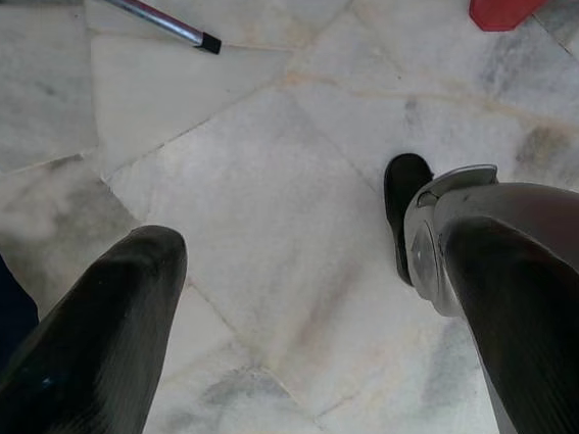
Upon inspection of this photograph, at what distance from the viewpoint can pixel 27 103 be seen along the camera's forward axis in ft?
2.244

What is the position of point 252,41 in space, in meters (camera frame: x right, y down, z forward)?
(-0.055, -0.263, 0.620)

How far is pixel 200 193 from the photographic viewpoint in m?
0.652

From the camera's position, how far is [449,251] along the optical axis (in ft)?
0.329

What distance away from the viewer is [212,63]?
0.630 metres

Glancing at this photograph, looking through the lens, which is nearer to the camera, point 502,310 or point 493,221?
point 502,310

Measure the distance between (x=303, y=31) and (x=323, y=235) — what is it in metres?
0.304

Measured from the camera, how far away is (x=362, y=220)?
0.621 metres

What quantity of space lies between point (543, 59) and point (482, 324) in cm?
63.4

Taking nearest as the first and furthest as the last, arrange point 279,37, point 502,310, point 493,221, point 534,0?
point 502,310 < point 493,221 < point 534,0 < point 279,37

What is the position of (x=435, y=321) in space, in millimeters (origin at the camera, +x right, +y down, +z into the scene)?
(219, 156, 618)

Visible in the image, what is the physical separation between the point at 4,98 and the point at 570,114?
2.884 ft

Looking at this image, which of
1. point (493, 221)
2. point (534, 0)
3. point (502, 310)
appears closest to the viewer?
point (502, 310)

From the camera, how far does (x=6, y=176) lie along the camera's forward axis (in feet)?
2.307

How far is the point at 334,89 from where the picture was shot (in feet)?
2.003

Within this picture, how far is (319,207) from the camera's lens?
62.9 centimetres

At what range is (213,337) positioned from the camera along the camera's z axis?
67.0 cm

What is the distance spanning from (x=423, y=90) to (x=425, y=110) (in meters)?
0.029

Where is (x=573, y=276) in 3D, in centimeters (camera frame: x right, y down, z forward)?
(4.8, 1.0, 6.9)

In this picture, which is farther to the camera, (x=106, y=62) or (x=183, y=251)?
(x=106, y=62)

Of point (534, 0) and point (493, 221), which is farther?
point (534, 0)

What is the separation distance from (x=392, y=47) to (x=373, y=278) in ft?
1.112

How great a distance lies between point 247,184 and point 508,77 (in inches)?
15.97
